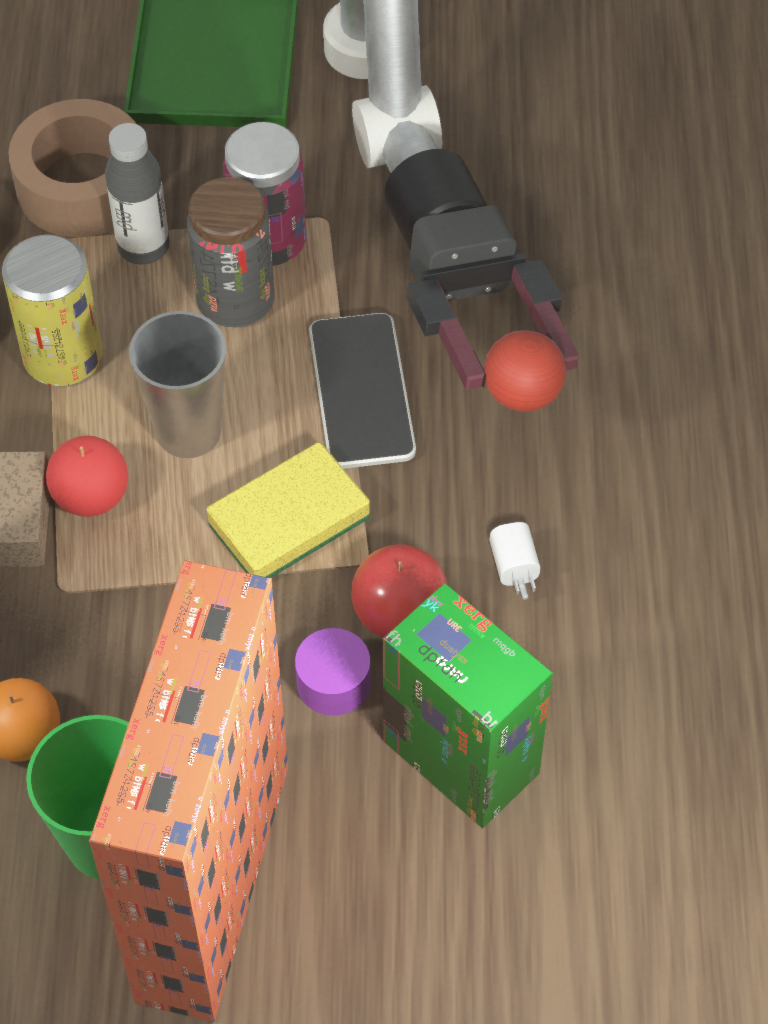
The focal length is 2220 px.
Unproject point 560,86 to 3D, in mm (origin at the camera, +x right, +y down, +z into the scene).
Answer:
(159, -383, 1992)

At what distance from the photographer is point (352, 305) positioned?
1861 mm

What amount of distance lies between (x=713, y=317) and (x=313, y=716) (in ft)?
1.629

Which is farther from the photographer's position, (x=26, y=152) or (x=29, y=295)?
(x=26, y=152)

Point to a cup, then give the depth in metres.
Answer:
(181, 362), 1.758 metres

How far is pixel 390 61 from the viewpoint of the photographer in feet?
5.983

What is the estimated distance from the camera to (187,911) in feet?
4.468

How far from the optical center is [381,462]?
1769 mm

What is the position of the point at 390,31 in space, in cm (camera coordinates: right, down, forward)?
(0.5, -39.2, 180.8)

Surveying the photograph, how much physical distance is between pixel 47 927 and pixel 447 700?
33.5 cm

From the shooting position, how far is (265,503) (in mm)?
1723

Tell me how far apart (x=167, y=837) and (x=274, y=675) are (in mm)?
207

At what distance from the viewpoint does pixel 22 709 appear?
159.8 centimetres

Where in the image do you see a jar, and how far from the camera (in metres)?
[231, 252], 1.756 metres

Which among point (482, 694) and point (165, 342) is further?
point (165, 342)

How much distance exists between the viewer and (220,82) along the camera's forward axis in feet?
6.535

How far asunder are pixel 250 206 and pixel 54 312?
17.6 cm

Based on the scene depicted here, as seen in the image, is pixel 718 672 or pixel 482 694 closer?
pixel 482 694

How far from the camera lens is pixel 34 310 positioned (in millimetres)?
1724
